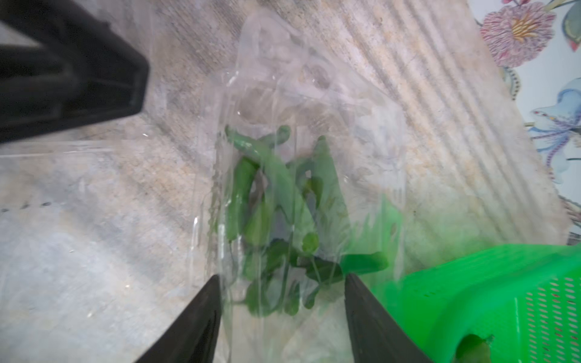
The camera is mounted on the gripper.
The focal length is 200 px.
The alignment correction needed for the bright green perforated basket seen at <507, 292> in the end effector's frame is 160 mm to the right and 49 mm down.
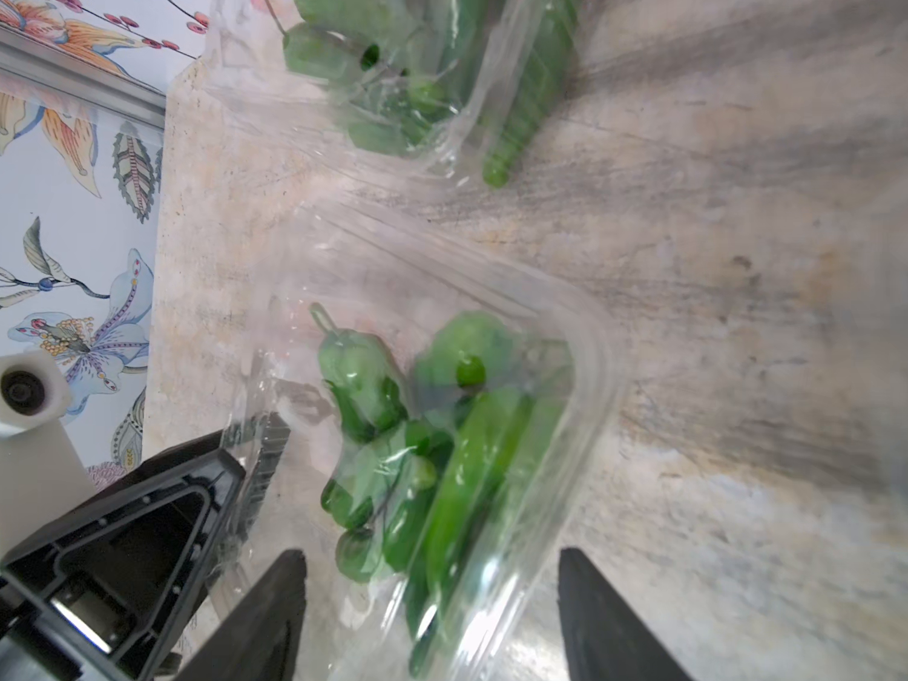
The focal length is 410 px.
The alignment correction needed for the pepper seen at <539, 89> in the end effector's frame is 36 mm to the right and 100 mm up.
